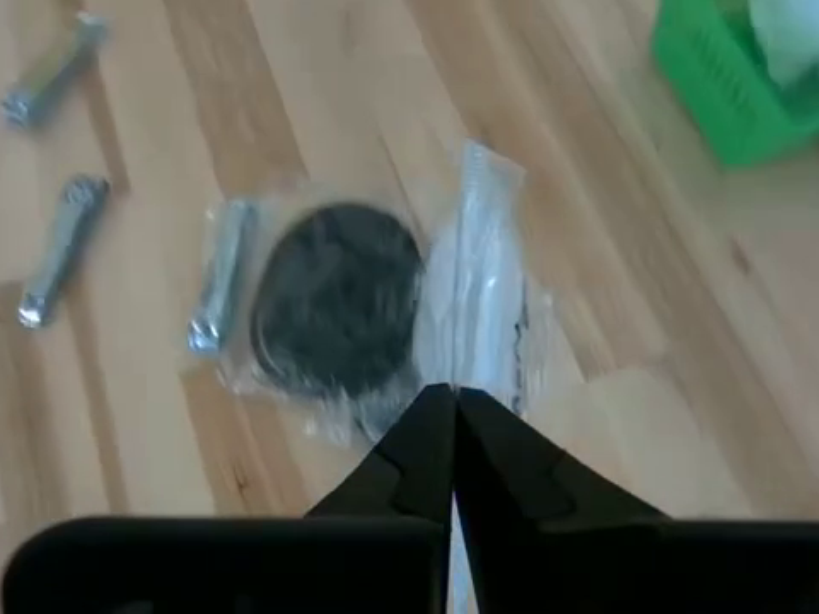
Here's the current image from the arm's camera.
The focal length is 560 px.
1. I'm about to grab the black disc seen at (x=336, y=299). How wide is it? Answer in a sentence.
The black disc seen at (x=336, y=299) is approximately 0.076m in width.
